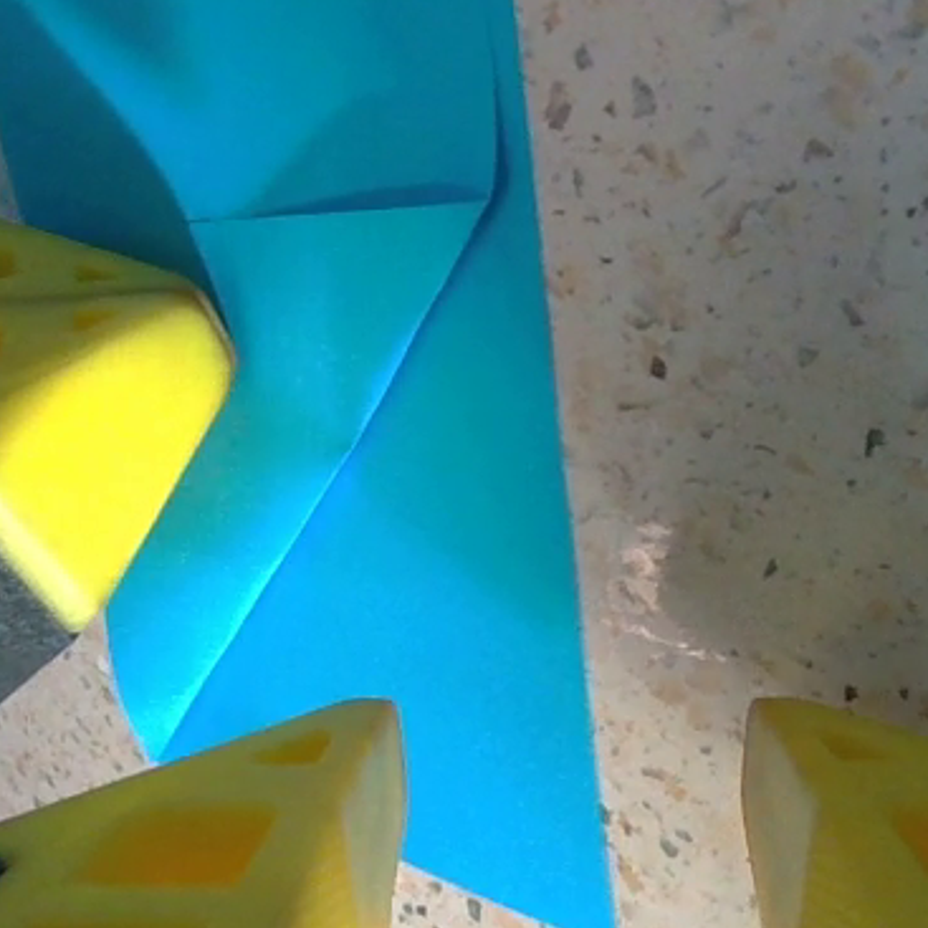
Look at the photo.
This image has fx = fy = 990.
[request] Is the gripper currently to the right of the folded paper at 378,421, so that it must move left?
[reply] yes
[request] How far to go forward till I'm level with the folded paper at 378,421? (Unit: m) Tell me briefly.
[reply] The approach-axis offset between the TCP and the folded paper at 378,421 is 0.041 meters.
